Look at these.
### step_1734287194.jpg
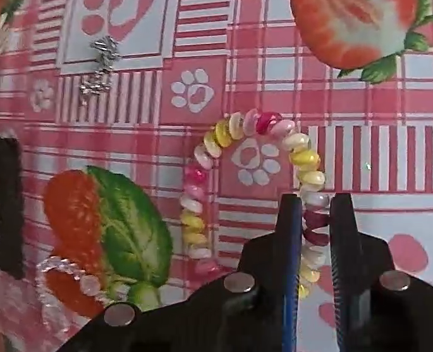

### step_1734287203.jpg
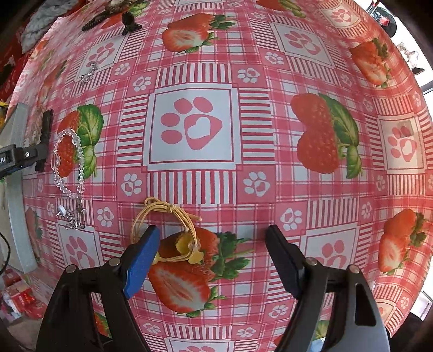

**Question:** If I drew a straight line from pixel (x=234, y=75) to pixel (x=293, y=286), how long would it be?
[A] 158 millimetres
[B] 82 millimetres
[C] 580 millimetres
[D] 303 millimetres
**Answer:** A

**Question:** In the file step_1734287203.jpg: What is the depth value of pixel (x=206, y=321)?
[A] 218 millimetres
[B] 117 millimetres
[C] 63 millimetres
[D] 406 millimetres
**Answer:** B

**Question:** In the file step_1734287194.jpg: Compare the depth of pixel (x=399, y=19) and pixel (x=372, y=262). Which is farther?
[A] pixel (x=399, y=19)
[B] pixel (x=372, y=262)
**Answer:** A

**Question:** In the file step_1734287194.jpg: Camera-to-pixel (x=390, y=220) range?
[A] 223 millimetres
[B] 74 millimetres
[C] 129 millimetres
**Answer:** C

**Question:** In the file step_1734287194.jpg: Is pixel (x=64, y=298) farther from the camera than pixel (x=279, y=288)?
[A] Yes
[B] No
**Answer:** A

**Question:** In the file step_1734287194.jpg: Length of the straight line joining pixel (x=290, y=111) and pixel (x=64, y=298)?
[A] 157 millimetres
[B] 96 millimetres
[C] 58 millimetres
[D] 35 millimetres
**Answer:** A

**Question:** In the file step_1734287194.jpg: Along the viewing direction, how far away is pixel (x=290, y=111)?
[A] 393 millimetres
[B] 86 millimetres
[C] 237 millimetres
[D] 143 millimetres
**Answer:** D

